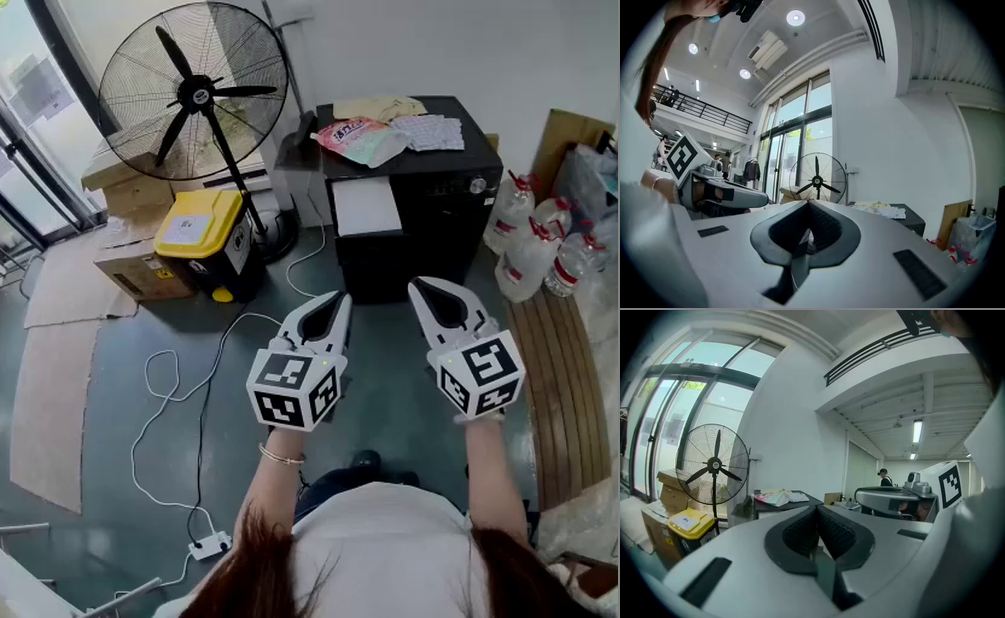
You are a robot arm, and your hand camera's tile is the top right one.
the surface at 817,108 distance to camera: 85.8 inches.
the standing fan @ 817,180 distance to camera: 43.4 inches.
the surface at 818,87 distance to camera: 93.0 inches.
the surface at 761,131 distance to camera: 143.7 inches.
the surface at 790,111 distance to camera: 112.8 inches.
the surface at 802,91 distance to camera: 108.7 inches.
